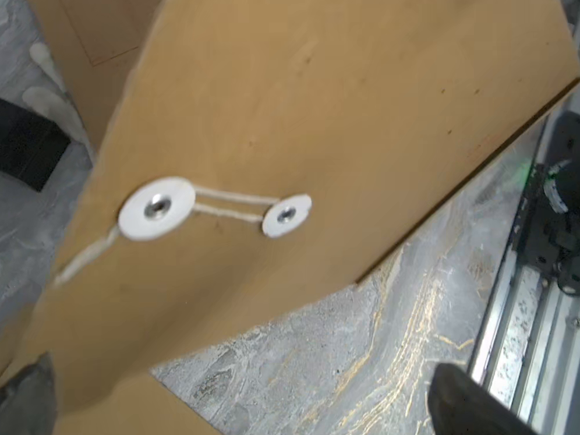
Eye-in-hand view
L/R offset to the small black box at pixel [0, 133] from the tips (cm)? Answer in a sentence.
The left/right displacement of the small black box at pixel [0, 133] relative to the tool tip is 26.2 cm to the left.
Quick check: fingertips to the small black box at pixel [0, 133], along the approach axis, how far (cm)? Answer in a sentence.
The forward distance from the fingertips along the tool axis to the small black box at pixel [0, 133] is 33.3 cm.
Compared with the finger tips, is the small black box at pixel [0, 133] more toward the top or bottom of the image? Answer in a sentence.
The small black box at pixel [0, 133] is nearer the top of the image than the finger tips.
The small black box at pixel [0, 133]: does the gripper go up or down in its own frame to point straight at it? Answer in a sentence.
To aim directly at the small black box at pixel [0, 133], the end effector must shift, in its own frame, down.
